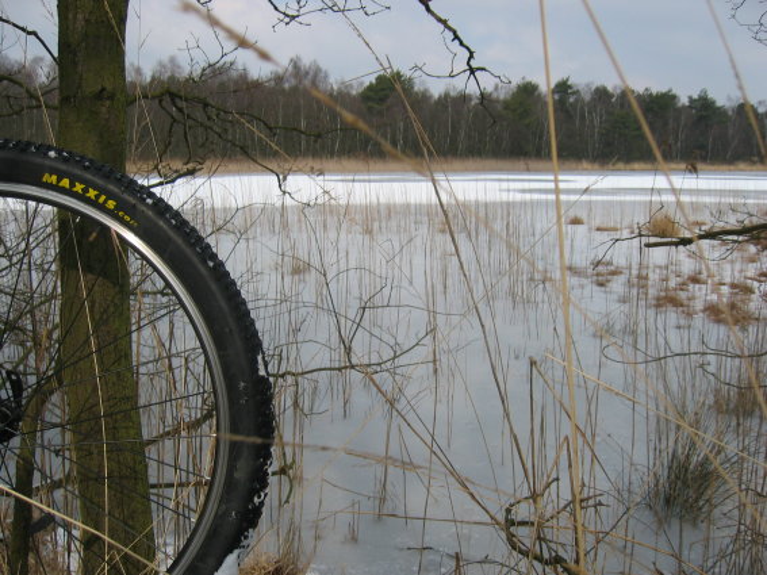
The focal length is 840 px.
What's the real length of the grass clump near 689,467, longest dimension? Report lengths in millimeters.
approximately 550 millimeters
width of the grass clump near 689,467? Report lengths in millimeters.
approximately 366 millimeters
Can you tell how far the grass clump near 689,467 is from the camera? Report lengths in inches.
approximately 159.4 inches
